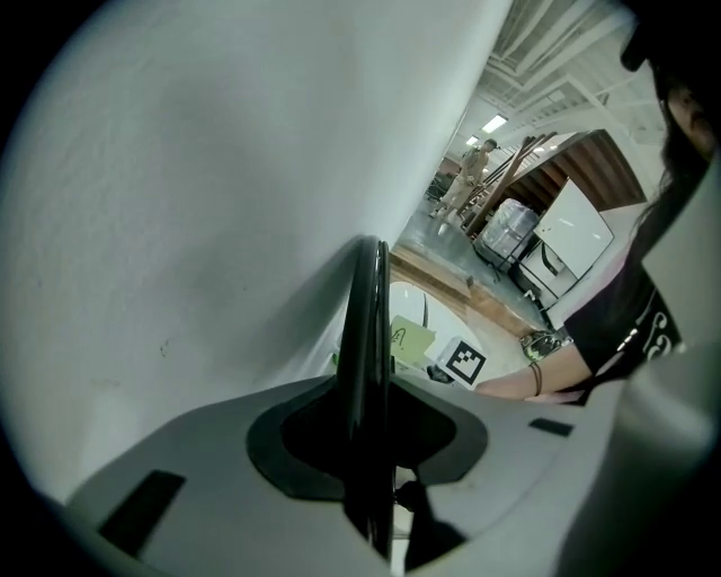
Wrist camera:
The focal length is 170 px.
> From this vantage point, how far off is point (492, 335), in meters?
Estimated at 1.743 meters.
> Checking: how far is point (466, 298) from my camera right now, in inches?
Its depth is about 66.7 inches.
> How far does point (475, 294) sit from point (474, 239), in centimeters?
171.6 centimeters or so.
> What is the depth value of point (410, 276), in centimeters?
That's 174.3 centimeters.
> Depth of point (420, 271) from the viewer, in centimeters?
171.7 centimeters or so.
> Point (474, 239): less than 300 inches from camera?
Yes
